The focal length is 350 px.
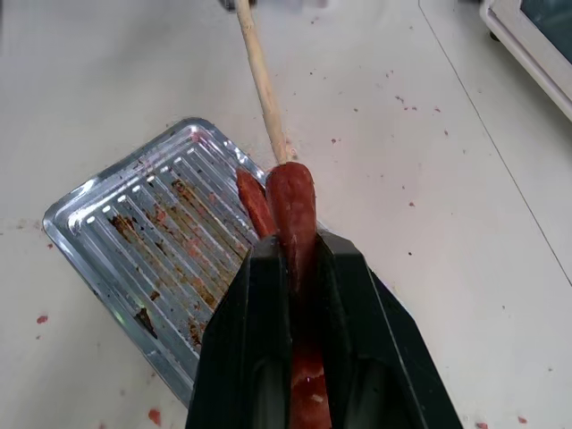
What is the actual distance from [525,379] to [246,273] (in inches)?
10.10

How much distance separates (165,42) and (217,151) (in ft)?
0.427

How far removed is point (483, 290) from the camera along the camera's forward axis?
25.6cm

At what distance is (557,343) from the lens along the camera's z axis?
0.245 meters

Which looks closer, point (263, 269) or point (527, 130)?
point (263, 269)

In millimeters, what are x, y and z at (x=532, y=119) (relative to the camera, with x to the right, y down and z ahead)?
(232, -87, 321)

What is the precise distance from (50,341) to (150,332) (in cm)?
5.9

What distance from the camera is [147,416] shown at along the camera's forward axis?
7.65 inches

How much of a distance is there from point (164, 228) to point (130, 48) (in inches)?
6.90

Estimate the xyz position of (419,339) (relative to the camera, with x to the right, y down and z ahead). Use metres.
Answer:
(0.025, 0.023, 0.063)

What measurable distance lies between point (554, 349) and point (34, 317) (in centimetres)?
34.0

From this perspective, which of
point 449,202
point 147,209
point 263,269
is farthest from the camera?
point 449,202

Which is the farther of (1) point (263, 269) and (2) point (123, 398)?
(2) point (123, 398)

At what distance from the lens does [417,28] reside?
36.2 centimetres

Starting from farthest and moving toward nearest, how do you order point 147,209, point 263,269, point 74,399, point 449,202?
point 449,202, point 147,209, point 74,399, point 263,269

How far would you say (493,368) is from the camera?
0.776 feet

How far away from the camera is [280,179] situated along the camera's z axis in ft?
0.303

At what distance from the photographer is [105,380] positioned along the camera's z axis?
7.86 inches

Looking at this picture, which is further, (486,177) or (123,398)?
(486,177)

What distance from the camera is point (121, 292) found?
0.213m

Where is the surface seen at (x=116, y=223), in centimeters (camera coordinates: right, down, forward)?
(-10.7, 0.6, 22.9)

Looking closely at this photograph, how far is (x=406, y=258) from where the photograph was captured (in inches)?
10.31

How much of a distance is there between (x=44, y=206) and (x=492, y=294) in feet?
1.047
